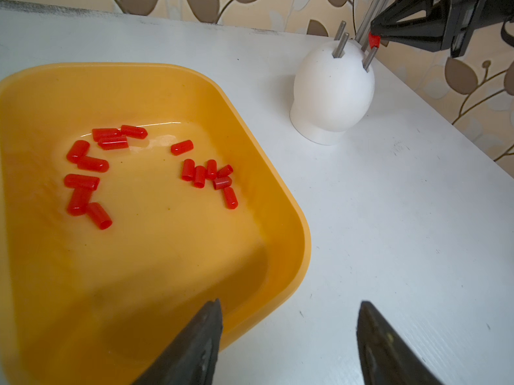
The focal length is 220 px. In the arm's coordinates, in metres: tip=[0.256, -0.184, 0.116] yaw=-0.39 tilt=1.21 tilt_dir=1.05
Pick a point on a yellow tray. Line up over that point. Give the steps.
Yellow tray: at (97, 294)
Where the gripper would land: (245, 347)
Gap right in the picture ≈ -0.112 m
Gap up in the picture ≈ 0.025 m
Picture right, in the arm's axes = (cos(yaw), sin(yaw)) = (cos(-0.39), sin(-0.39)) = (0.925, -0.380)
Picture up, in the arm's axes = (-sin(yaw), cos(yaw)) = (0.380, 0.925)
Move = gap right × picture right + gap up × picture up = -0.112 × (0.925, -0.380) + 0.025 × (0.380, 0.925) = (-0.094, 0.066) m
Target = tip + move = (0.256, -0.184) + (-0.094, 0.066) = (0.162, -0.118) m
Length of the move = √((-0.094)² + 0.066²) = 0.115 m
Lined up before moving (within 0.02 m)? 0.115 ≥ 0.02, so no
